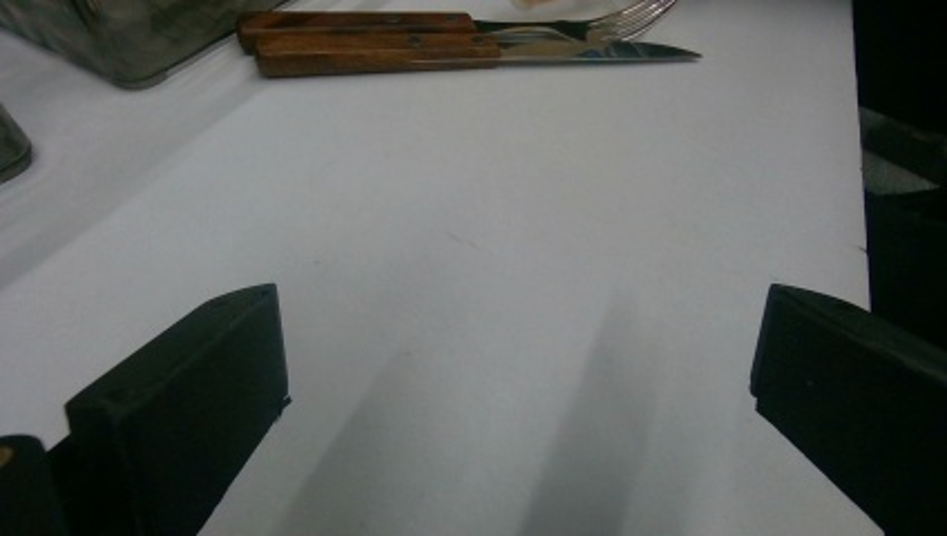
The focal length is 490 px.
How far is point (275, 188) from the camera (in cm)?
15.8
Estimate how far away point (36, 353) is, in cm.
11.8
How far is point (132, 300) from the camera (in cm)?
12.9
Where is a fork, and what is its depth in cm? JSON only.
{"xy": [257, 25], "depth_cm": 19.0}
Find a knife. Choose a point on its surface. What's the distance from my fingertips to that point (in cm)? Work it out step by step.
Where the fingertips would meet: at (515, 300), depth ≈ 11.4 cm
Knife: at (293, 54), depth ≈ 18.4 cm
Ahead = object depth - fingertip depth = 18.4 - 11.4 = 7.0 cm
Right of the fingertips ≈ -7.8 cm
Down from the fingertips ≈ -8.9 cm
Total distance = √(ahead² + right² + down²) = √(7.0² + (-7.8)² + (-8.9)²) = 13.7 cm
